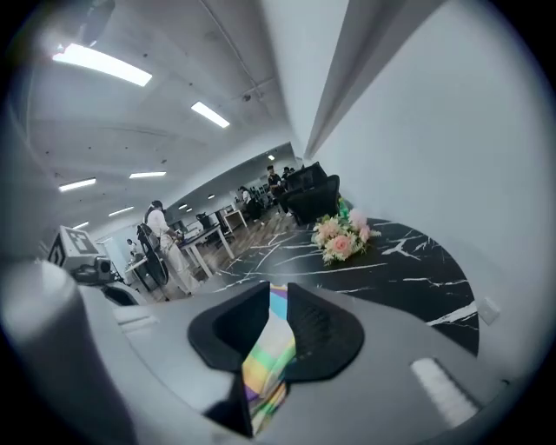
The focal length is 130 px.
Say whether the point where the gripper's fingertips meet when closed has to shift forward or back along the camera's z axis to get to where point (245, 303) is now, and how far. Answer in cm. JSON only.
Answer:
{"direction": "back", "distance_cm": 3.4}

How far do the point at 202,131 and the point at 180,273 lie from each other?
378.3cm

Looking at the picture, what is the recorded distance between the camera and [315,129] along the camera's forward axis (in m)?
1.507

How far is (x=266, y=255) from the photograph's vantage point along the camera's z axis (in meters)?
0.539

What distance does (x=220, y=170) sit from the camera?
4.089 metres

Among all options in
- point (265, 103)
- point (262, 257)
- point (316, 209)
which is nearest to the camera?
point (262, 257)

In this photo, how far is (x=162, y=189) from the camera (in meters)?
4.208

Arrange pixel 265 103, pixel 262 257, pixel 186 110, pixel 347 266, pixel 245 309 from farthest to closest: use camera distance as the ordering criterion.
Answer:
pixel 265 103 → pixel 186 110 → pixel 262 257 → pixel 347 266 → pixel 245 309

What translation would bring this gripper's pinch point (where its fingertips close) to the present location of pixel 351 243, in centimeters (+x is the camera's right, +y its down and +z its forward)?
(19.3, 1.5, 21.5)

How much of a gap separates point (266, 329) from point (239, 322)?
216 mm

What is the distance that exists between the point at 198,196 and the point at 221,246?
2778 millimetres

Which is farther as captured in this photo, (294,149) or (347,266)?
(294,149)

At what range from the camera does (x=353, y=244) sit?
322 mm

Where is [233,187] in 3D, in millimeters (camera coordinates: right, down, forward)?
(-1918, -1229, 4988)

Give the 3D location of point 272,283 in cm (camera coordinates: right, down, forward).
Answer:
(-2.6, 18.9, 35.2)

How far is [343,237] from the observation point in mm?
321

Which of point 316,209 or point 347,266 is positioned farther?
point 316,209

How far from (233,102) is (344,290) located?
3.690m

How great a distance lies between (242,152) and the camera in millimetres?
3868

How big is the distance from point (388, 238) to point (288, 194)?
0.855 meters

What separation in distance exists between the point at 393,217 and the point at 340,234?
730mm

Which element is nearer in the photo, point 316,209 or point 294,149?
point 316,209

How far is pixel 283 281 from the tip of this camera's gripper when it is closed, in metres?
0.269

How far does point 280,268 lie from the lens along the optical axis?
1.341 feet

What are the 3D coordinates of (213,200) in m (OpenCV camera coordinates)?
(-2.813, -0.733, 5.045)

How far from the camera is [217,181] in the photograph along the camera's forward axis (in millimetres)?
4821

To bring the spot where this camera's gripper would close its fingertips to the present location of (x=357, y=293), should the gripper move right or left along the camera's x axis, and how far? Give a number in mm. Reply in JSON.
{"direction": "right", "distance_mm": 160}
